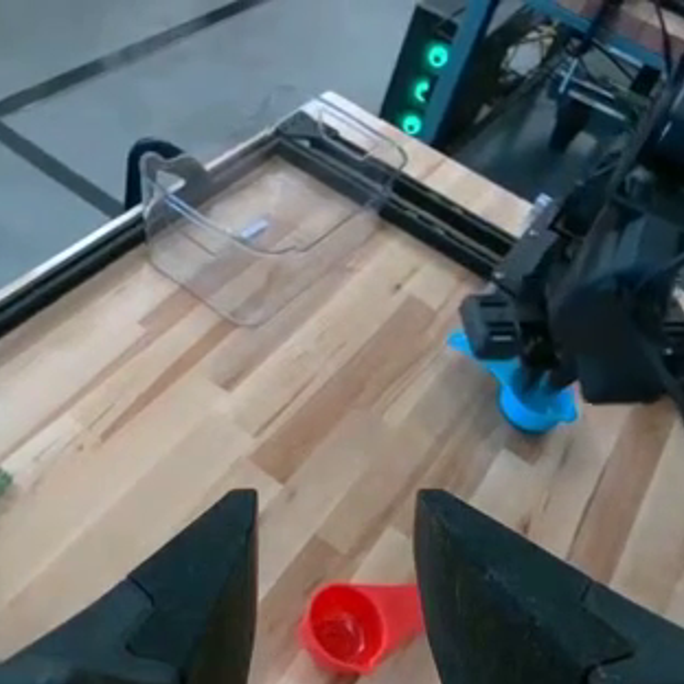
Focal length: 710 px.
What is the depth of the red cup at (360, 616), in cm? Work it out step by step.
Real span ≈ 5.8 cm
Endpoints: (360, 586), (360, 671)
Span in pixels = 671 − 586 = 85 px
Distance = focal length × real span ÷ span in pixels = 710 × 5.8 ÷ 85 = 48.4 cm
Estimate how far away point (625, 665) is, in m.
0.059
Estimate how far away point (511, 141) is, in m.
2.519
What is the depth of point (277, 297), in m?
0.688
